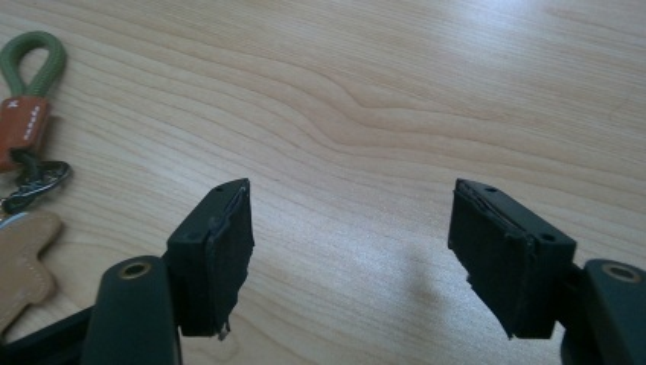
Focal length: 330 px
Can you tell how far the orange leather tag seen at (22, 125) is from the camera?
15.0cm
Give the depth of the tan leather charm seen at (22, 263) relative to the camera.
12.8cm
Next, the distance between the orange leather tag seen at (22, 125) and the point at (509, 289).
20.0cm
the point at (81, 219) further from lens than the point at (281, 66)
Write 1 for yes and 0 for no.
0
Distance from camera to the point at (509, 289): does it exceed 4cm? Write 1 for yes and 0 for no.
1
